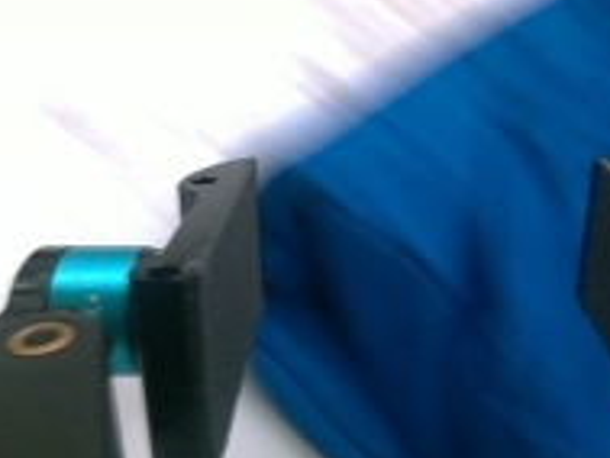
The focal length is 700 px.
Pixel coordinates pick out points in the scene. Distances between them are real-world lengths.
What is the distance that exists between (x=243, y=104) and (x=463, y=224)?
0.231ft

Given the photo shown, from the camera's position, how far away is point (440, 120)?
217mm

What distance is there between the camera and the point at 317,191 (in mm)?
183

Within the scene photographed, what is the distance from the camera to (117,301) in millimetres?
81

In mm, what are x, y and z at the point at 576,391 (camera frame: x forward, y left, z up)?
(169, -67, -40)

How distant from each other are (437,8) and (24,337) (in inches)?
8.84

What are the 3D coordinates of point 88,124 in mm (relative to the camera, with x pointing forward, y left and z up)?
(182, 54, 27)

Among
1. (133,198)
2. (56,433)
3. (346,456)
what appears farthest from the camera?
(133,198)

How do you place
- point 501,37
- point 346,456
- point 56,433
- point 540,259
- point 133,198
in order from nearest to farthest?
point 56,433 → point 346,456 → point 133,198 → point 540,259 → point 501,37

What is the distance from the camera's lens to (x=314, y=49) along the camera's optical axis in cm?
22.4

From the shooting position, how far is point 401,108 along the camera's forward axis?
0.217 m

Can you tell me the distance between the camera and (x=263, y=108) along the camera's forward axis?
7.93 inches

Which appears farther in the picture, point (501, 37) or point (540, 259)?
point (501, 37)

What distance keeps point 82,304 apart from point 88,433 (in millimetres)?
25

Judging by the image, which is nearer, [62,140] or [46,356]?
[46,356]

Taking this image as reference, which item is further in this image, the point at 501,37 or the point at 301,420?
the point at 501,37

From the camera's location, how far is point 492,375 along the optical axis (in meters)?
0.169

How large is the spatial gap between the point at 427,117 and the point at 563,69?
0.254ft

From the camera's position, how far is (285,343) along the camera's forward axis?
165 millimetres

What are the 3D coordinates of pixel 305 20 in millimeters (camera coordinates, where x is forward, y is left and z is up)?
(233, 0, 70)

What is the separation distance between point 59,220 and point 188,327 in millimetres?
96

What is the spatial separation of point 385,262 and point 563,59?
0.137m

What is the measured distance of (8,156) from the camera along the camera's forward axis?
6.68 inches
